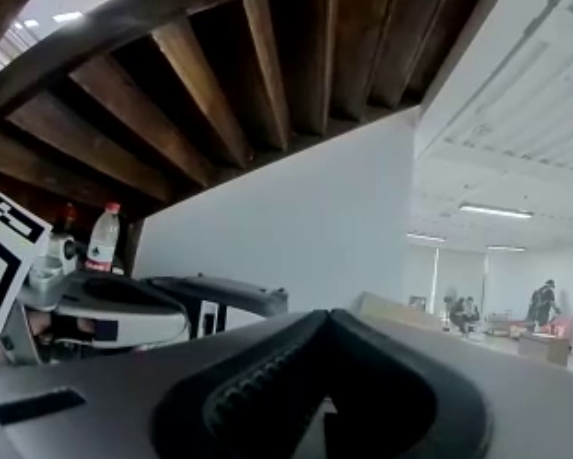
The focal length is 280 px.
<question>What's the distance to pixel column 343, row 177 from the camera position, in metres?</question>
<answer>~1.75 m</answer>
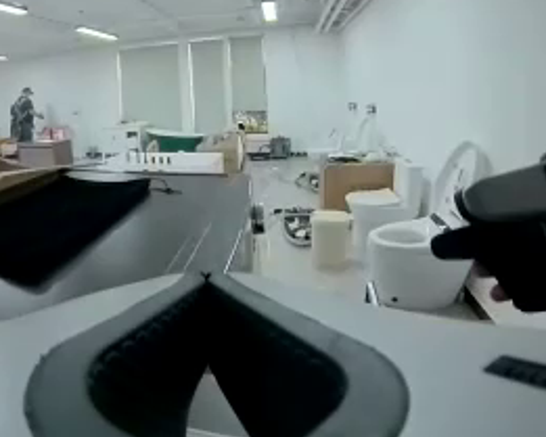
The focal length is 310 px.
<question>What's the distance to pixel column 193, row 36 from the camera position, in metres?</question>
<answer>~4.24 m</answer>
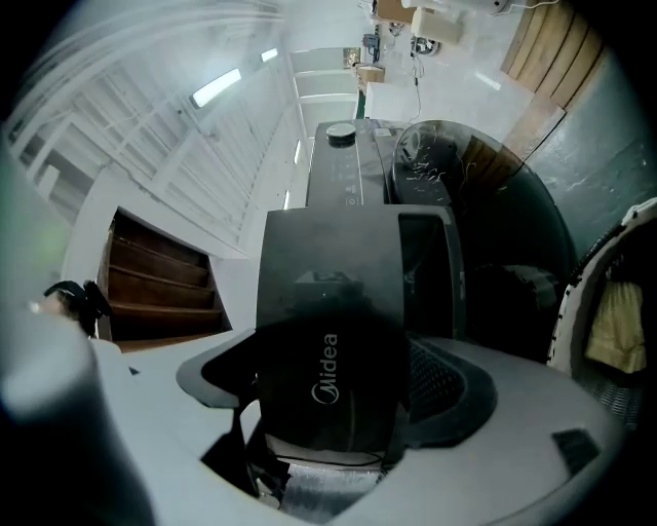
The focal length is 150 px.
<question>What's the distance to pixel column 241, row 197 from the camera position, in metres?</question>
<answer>~2.54 m</answer>
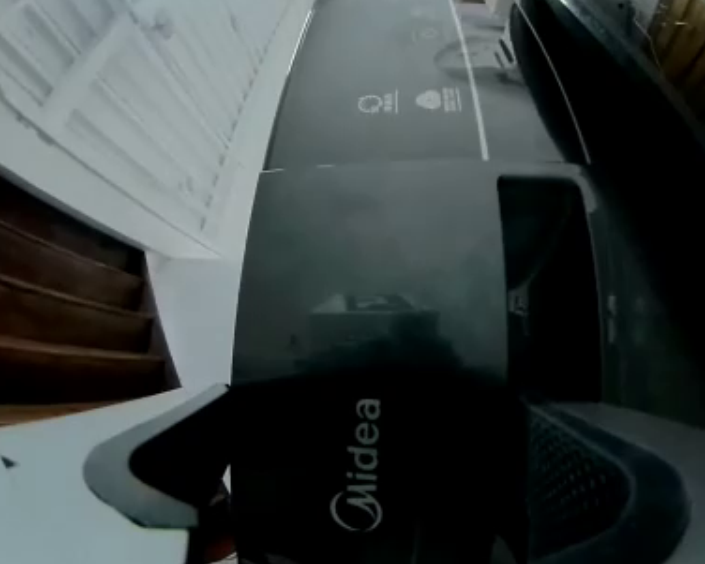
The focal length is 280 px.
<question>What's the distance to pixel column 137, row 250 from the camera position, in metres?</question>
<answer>~1.70 m</answer>
